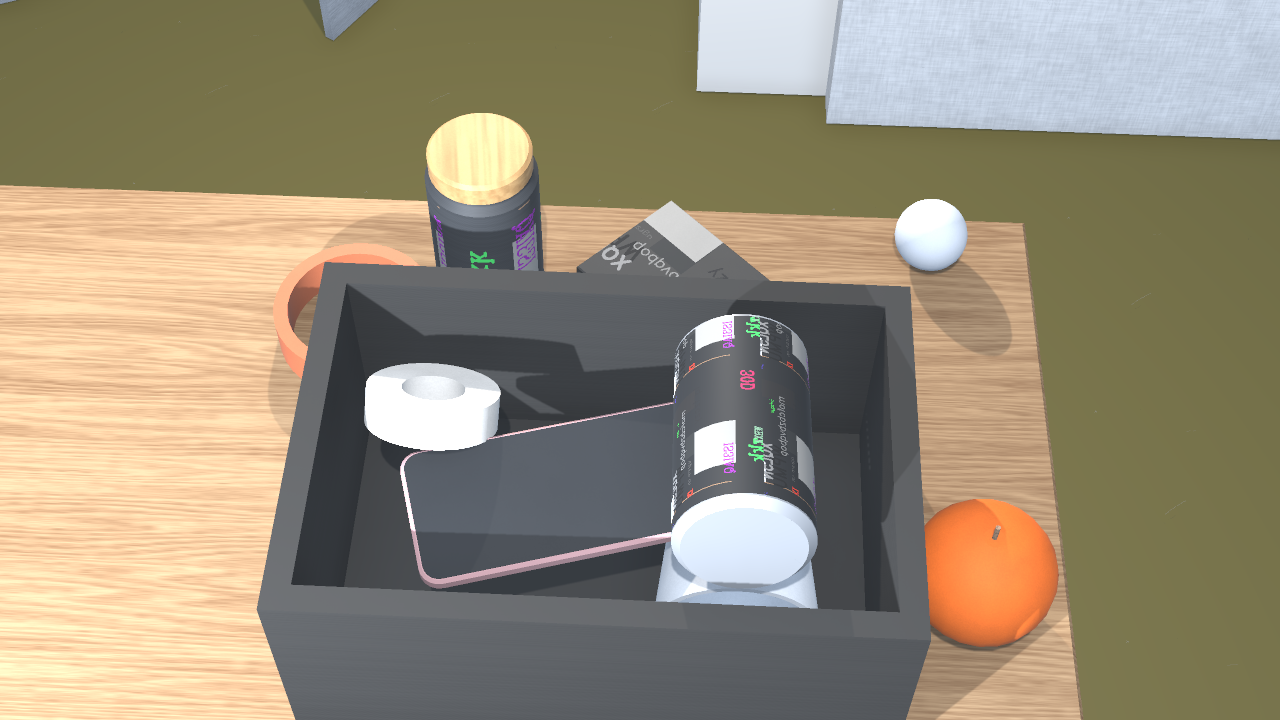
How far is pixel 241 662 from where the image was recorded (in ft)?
2.929

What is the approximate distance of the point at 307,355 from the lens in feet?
2.819

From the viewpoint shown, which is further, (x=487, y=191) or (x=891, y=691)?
(x=487, y=191)

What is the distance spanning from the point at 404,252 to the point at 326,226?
5.3cm

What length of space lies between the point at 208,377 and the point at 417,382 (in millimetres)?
176

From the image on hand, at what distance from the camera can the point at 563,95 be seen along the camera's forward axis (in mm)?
2430

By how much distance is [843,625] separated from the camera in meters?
0.775

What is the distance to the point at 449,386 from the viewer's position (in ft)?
2.905

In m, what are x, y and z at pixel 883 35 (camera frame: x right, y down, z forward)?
(0.316, -0.421, 2.264)

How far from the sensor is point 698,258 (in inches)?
39.99

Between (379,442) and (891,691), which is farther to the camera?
(379,442)

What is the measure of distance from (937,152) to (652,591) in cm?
156.5

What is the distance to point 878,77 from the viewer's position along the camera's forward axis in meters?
2.325

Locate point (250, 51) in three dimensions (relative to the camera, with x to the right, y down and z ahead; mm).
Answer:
(-553, -438, 2475)

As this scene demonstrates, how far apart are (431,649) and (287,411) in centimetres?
23.5

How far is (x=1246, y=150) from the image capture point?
2.383 m

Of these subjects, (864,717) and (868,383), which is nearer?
(864,717)
